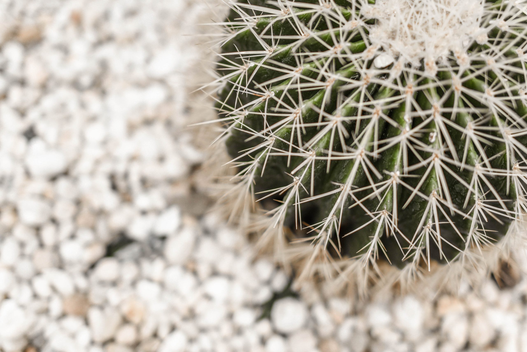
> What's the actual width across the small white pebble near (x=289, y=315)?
I'd say 0.5in.
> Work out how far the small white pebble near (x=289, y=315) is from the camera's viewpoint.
Estimated at 8.1in.
